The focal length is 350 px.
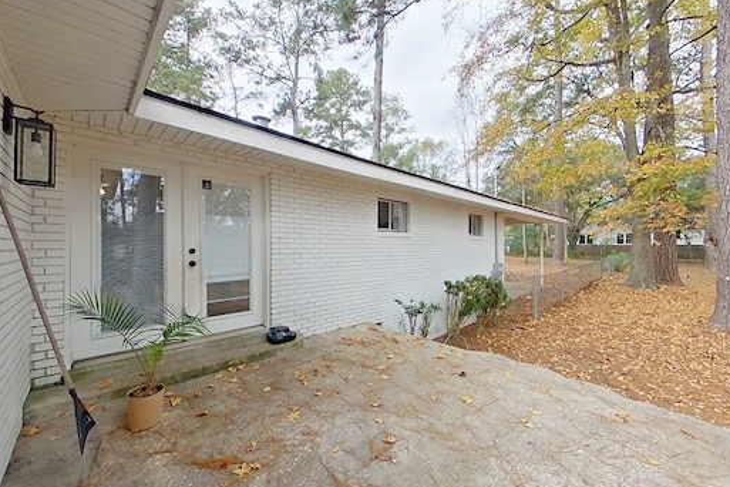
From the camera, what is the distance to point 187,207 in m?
3.84

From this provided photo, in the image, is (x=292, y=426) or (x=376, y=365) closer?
(x=292, y=426)

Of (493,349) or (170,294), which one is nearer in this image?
(170,294)

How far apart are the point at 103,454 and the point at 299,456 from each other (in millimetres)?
1247

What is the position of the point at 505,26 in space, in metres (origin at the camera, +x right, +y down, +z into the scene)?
(3.71, -5.72, 9.28)

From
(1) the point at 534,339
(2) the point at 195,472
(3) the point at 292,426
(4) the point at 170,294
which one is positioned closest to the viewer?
(2) the point at 195,472

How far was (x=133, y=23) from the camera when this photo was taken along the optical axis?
1.77 m

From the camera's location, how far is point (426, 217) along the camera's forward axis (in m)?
7.65

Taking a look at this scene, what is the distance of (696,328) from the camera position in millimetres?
5417

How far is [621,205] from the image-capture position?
30.2 ft

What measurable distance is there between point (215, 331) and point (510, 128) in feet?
29.9

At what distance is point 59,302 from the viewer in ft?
10.0

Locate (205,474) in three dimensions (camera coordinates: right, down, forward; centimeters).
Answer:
(-94, 136, 207)

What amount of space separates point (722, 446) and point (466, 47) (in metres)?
10.1

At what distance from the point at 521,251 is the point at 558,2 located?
2283 cm

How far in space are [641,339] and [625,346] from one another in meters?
0.41

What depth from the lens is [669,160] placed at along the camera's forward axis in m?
7.75

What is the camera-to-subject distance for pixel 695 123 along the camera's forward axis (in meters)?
8.41

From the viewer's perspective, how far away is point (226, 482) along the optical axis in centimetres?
201

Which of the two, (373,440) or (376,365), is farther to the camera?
(376,365)

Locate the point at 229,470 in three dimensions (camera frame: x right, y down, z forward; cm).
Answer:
(-81, 136, 210)

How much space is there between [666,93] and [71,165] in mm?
10748

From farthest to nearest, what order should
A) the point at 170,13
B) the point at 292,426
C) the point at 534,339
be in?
the point at 534,339 > the point at 292,426 > the point at 170,13
